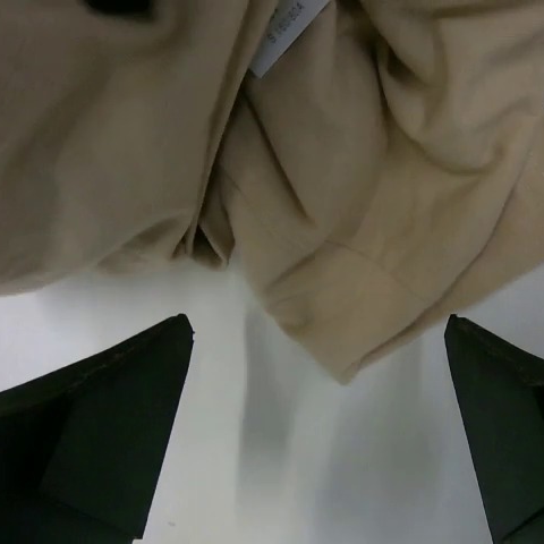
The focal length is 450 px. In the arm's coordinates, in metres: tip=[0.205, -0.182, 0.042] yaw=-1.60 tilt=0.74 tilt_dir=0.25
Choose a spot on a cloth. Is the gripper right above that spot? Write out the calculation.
Cloth: pixel (394, 175)
Going straight down, the gripper lands at: (335, 310)
Error right in the image ≈ 0.023 m
Error up in the image ≈ 0.051 m
Image right, in the arm's axes = (cos(yaw), sin(yaw)) = (cos(-1.60), sin(-1.60)) = (-0.029, -1.000)
Image up, in the arm's axes = (-sin(yaw), cos(yaw)) = (1.000, -0.029)
Move = error right × image right + error up × image up = 0.023 × (-0.029, -1.000) + 0.051 × (1.000, -0.029) = (0.050, -0.024) m
Goal = tip + move = (0.205, -0.182) + (0.050, -0.024) = (0.255, -0.206) m
Distance to move = √(0.050² + (-0.024)²) = 0.055 m
Lined up (within 0.02 m)? 0.055 ≥ 0.02, so no
